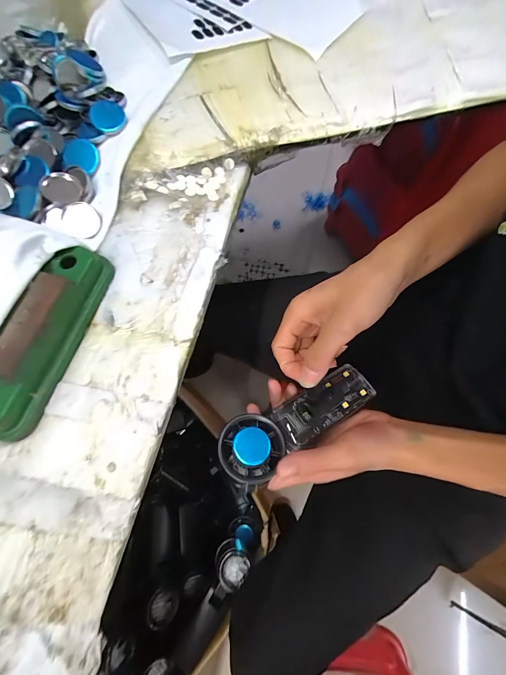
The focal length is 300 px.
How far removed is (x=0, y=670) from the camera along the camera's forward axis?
0.541 feet

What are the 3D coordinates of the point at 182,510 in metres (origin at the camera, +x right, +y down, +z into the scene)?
(-0.124, 0.304, 0.522)

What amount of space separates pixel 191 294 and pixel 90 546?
7.58 inches

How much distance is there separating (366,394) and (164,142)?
31.3 cm

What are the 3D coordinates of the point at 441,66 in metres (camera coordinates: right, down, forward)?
(0.222, -0.319, 0.349)

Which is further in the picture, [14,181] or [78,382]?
[14,181]

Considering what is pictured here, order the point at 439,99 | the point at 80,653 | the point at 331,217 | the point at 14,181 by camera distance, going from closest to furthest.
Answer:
the point at 80,653, the point at 14,181, the point at 439,99, the point at 331,217

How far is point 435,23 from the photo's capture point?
37.1 cm

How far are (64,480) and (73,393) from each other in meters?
0.06

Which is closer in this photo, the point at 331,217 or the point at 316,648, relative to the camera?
the point at 316,648

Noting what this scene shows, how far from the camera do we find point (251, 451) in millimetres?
245

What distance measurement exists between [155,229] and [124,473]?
0.683 ft

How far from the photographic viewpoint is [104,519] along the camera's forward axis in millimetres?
197

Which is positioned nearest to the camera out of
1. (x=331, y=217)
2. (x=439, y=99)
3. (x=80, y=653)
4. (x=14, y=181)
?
(x=80, y=653)

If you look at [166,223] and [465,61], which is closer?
[166,223]

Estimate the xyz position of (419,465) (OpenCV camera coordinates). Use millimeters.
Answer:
(149, 115, 266)

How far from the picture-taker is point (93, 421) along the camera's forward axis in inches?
8.51

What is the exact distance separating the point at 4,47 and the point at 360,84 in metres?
0.42

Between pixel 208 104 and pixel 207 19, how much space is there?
0.435 ft

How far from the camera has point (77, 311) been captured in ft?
0.78

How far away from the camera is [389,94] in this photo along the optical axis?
0.33 meters

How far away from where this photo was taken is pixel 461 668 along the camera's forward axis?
50.71 inches

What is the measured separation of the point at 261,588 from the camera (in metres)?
0.40
